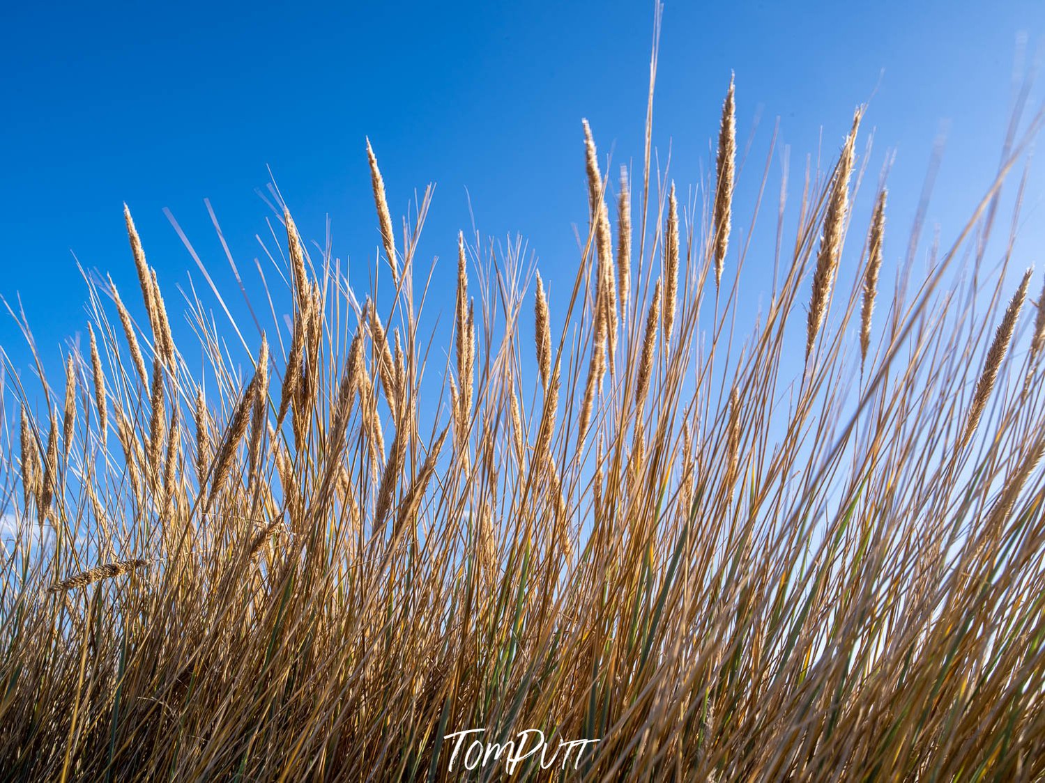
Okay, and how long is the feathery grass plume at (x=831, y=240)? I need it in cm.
It measures roughly 20.0 cm.
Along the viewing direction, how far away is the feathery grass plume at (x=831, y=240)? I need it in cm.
Estimated at 78.9 cm.
